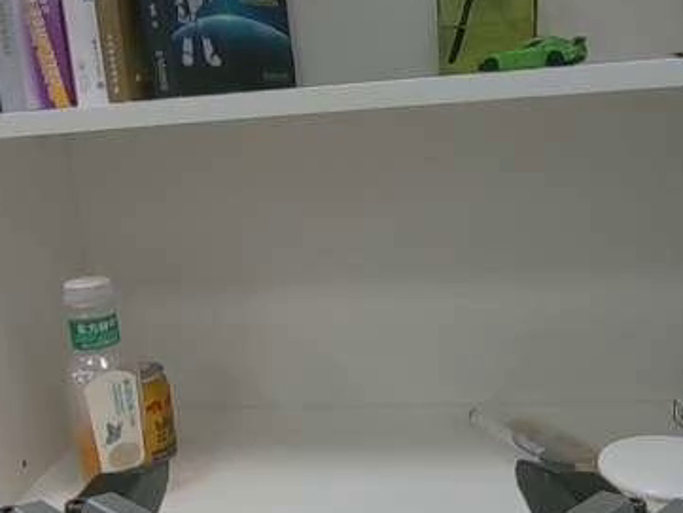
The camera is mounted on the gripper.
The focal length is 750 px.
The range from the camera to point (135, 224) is 79.5 cm.
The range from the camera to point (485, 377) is 78.8 cm.
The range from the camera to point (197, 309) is 80.8 cm.
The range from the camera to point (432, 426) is 74.8 cm.
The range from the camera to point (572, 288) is 76.0 cm.
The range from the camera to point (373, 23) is 72.6 cm.
